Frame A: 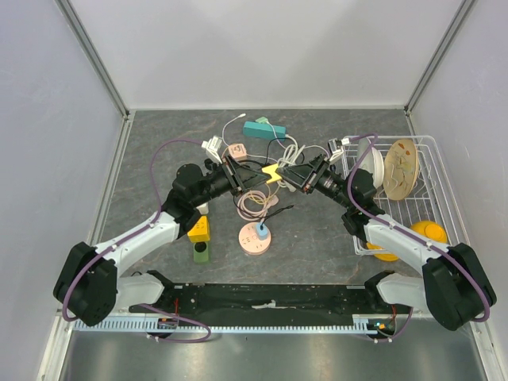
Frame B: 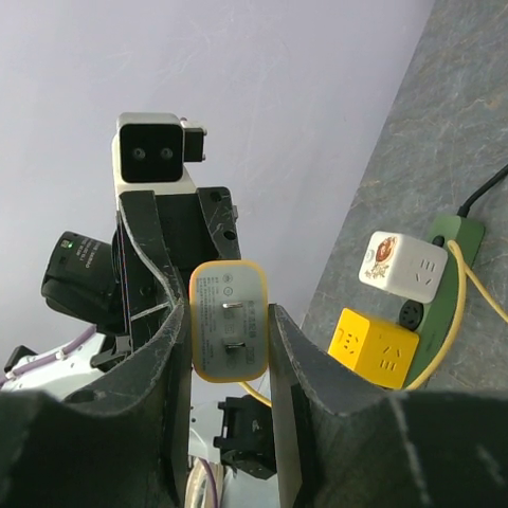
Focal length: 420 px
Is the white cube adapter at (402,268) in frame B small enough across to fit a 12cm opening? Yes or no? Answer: yes
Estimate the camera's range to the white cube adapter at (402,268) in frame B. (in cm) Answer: 39.1cm
